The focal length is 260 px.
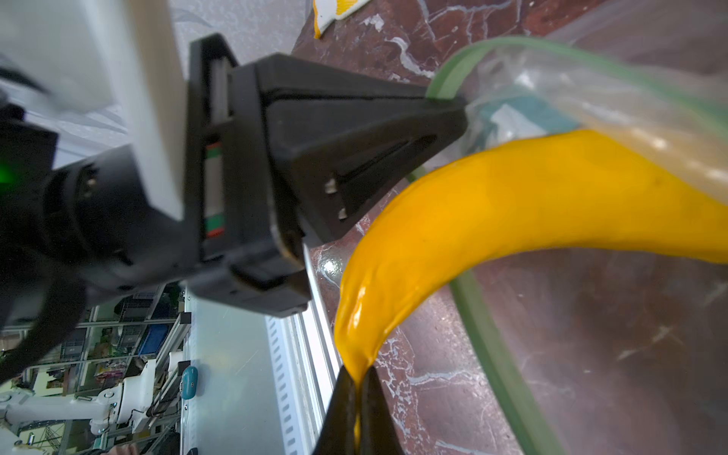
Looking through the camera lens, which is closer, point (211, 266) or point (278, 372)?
point (211, 266)

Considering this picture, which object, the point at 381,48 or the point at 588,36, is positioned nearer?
the point at 588,36

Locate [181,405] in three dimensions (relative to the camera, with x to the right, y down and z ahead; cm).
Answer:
(-43.0, 40.4, 63.0)

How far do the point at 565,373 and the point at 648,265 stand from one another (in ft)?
0.213

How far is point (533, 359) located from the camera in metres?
0.150

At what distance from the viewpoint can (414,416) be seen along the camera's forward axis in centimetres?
19.6

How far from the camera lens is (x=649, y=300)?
0.401ft

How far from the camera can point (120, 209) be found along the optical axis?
0.089m

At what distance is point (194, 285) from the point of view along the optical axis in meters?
0.065

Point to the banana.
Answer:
(512, 204)

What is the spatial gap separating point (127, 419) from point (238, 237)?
1034 millimetres

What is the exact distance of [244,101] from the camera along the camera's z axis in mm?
83

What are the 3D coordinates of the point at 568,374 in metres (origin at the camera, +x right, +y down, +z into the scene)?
(0.115, 0.073, 0.138)

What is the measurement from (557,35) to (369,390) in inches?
9.10

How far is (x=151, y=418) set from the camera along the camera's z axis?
711 millimetres

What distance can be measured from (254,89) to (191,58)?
0.039 metres

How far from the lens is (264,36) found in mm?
512

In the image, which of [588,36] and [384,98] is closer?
[384,98]
